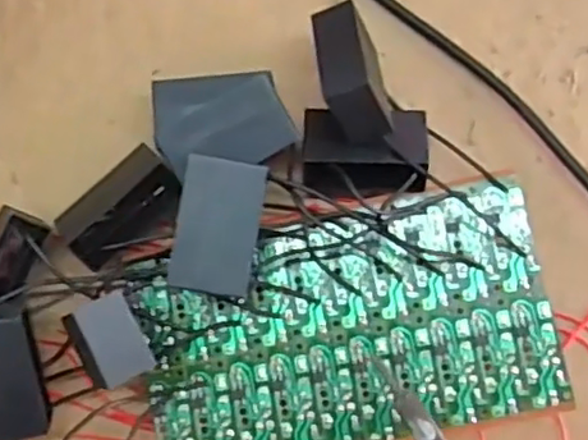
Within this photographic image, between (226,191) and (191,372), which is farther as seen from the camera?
(191,372)

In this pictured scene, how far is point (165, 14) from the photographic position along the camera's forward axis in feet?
1.08

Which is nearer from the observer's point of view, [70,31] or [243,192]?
[243,192]

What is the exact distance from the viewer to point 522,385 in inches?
11.35

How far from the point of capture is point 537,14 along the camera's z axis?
32.0cm

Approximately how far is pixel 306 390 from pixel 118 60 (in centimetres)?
15.9

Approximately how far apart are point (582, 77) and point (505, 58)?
32 mm

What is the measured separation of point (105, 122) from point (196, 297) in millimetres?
85

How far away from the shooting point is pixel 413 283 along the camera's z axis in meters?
0.30

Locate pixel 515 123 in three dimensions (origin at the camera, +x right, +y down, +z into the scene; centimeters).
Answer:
(9.1, -4.0, 31.3)

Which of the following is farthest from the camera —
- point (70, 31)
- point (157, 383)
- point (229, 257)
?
point (70, 31)

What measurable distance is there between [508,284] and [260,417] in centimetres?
10.9

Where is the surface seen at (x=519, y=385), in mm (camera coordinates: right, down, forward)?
(86, 63, 288)

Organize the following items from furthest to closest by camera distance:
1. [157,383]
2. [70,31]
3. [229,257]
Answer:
1. [70,31]
2. [157,383]
3. [229,257]

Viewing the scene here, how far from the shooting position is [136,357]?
9.80 inches

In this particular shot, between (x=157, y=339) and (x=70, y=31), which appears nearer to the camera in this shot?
(x=157, y=339)

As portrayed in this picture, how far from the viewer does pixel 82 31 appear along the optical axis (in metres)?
0.33

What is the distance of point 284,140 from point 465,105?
82 millimetres

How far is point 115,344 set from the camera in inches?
9.76

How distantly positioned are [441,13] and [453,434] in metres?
0.17

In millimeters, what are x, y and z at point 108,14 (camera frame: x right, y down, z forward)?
(-80, -88, 330)

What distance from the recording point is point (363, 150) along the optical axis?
29.2 cm

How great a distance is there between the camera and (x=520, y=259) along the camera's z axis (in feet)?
0.97
